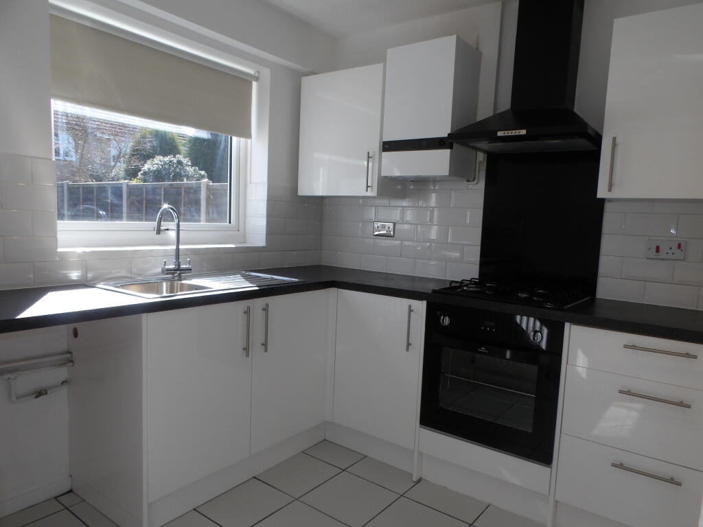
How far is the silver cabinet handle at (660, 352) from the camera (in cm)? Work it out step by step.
Edge pixels: (623, 345), (697, 357)
Real size ≈ 26.4 cm
Size in the image = √((697 - 623)² + (357 - 345)²) = 75 px
Focal length ≈ 490 px
Depth = focal length × real size / size in the image = 490 × 26.4 / 75 = 172.5 cm
